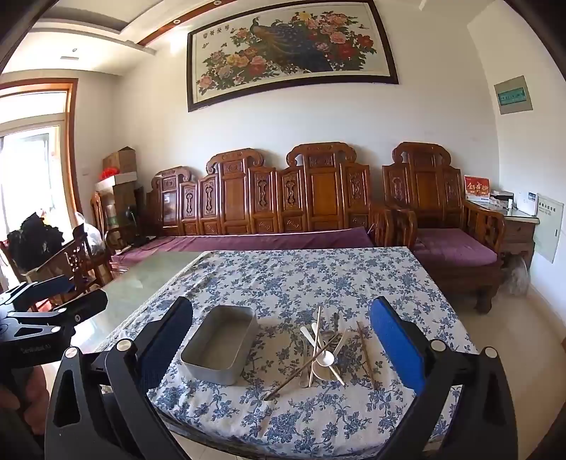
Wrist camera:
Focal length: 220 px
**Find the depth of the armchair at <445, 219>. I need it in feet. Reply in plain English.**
Roughly 4.3 feet from the viewpoint.

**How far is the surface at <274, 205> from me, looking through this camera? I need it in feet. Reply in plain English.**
Its depth is about 5.4 feet.

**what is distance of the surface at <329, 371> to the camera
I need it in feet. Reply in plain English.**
I'd estimate 1.2 feet.

